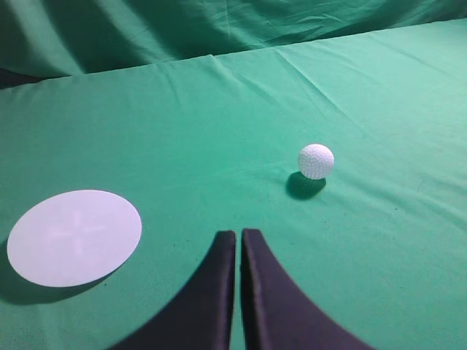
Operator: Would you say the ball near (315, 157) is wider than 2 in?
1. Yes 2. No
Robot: 2
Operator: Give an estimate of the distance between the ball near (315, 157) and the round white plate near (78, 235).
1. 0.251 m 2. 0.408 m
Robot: 1
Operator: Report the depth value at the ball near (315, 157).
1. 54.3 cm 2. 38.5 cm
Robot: 2
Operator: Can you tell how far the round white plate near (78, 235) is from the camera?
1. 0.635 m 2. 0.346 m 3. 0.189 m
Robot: 2
